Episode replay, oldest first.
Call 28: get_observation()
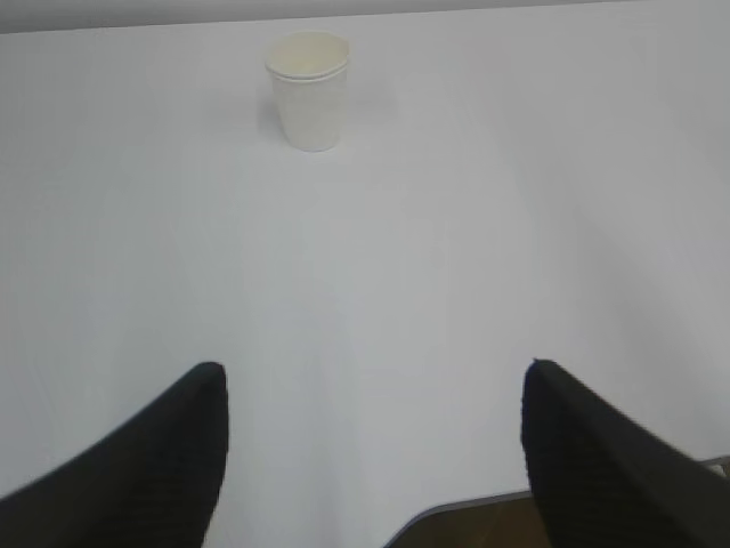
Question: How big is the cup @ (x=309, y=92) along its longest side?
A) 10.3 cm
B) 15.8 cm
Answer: A

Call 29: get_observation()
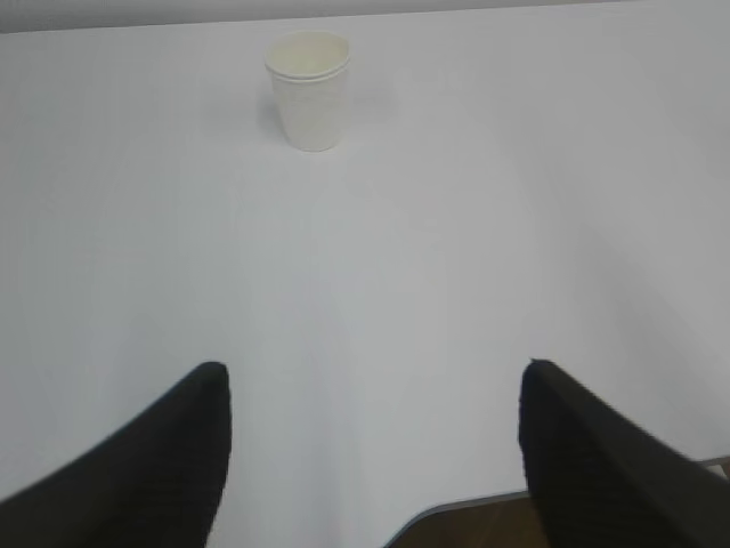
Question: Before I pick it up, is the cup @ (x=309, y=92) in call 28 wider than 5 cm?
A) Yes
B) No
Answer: A

